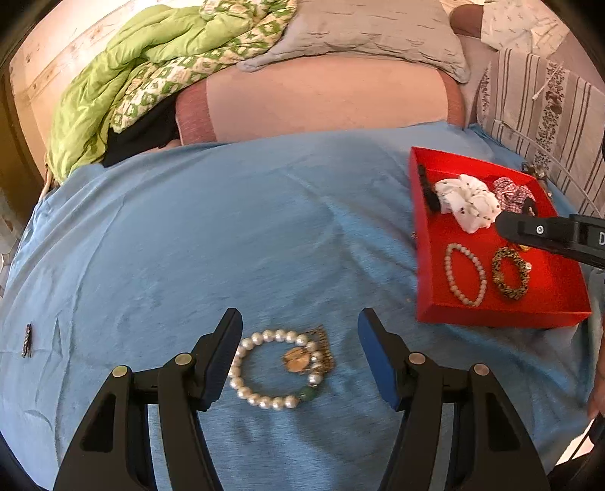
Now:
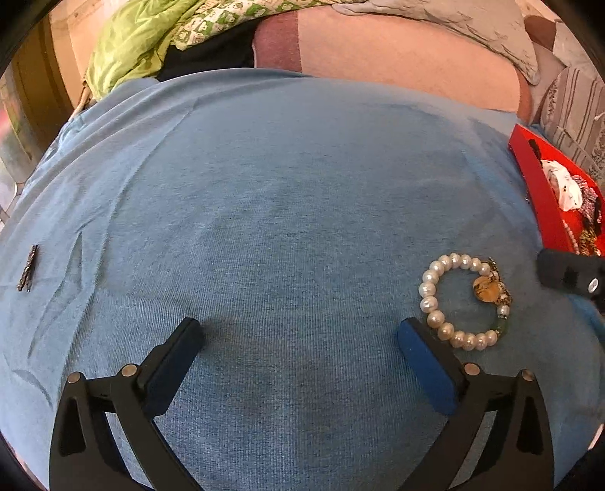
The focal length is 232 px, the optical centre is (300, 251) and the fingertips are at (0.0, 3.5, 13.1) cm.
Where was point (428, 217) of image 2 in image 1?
[257, 297]
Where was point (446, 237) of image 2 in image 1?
[269, 313]
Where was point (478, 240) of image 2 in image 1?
[309, 309]
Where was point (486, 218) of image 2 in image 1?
[329, 283]
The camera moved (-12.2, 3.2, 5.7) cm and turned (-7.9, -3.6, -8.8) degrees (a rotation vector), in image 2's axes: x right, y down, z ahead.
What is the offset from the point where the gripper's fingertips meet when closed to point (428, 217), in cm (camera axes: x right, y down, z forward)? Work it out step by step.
In image 1: (257, 297)
Lens distortion: too large to triangulate
Depth ≈ 14.9 cm
Right of the camera ≈ 9.4 cm
Down from the camera ≈ -2.5 cm
Offset = (right, down, depth) - fingertips = (9.4, -2.5, 14.9) - (0.0, 3.5, 13.1) = (9.4, -6.0, 1.8) cm
Would closing now pinch that exact spot? no
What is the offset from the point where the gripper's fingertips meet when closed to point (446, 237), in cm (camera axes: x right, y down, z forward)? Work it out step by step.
In image 1: (269, 313)
Lens distortion: too large to triangulate
Depth ≈ 13.9 cm
Right of the camera ≈ 10.3 cm
Down from the camera ≈ -1.0 cm
Offset = (right, down, depth) - fingertips = (10.3, -1.0, 13.9) - (0.0, 3.5, 13.1) = (10.3, -4.5, 0.8) cm
Would closing now pinch that exact spot? no
